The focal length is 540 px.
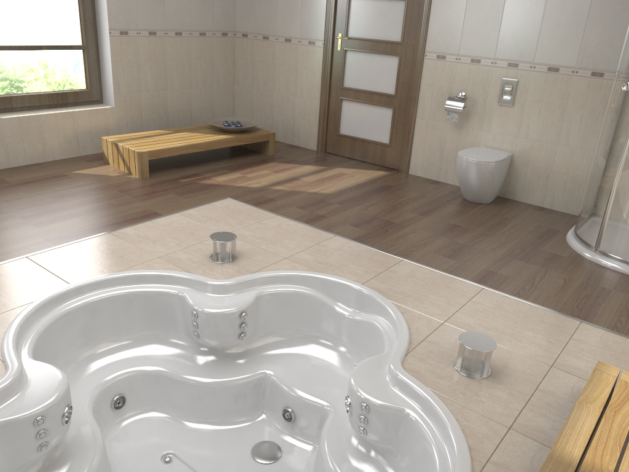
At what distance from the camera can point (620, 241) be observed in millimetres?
3255

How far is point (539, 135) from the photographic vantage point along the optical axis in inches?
165

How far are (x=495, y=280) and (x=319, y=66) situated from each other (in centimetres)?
310

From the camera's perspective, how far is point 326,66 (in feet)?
17.2

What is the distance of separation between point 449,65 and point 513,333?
2703 mm

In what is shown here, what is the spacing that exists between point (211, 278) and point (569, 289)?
1.95 metres

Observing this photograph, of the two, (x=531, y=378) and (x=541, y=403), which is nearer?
(x=541, y=403)

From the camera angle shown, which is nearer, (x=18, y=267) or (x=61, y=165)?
(x=18, y=267)

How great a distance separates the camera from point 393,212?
3.98 m

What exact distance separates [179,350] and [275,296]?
0.58 meters

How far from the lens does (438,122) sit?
4684mm

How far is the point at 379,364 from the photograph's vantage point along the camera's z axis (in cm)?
233

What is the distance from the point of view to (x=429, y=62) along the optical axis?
4.60m

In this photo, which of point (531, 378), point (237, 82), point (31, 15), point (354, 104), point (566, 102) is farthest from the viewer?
point (237, 82)

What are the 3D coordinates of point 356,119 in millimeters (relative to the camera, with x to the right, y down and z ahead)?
(404, -1118, 5234)

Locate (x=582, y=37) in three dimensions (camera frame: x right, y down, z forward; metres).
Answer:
(1.89, -1.40, 3.85)

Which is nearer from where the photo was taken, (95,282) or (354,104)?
(95,282)

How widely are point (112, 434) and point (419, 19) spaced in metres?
3.83

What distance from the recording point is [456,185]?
4736 millimetres

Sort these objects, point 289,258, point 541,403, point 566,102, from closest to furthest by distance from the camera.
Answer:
point 541,403 < point 289,258 < point 566,102

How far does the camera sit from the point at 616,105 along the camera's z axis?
3.22 meters

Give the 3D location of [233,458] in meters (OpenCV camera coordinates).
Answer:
(-0.38, 1.05, 2.57)

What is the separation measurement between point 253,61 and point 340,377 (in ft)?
13.3
